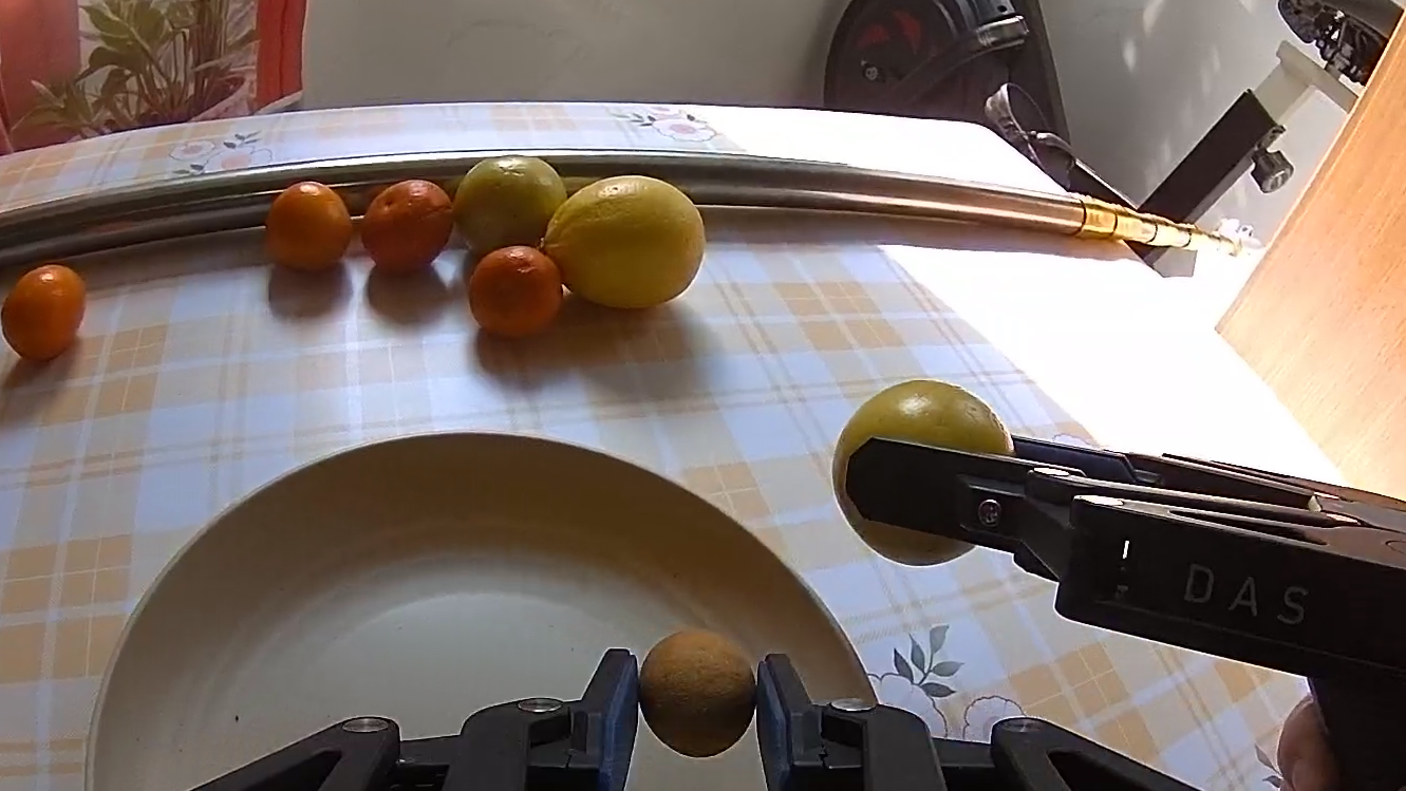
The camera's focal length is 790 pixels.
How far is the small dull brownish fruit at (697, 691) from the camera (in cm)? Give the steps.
Real span ≈ 2.3 cm
Opposite edges: (697, 628), (697, 757)
Span in pixels = 757 − 628 = 129 px
Distance = focal length × real span / span in pixels = 790 × 2.3 / 129 = 14.1 cm
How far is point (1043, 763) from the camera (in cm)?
8.3
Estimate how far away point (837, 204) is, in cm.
41.6
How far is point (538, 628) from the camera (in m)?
0.22
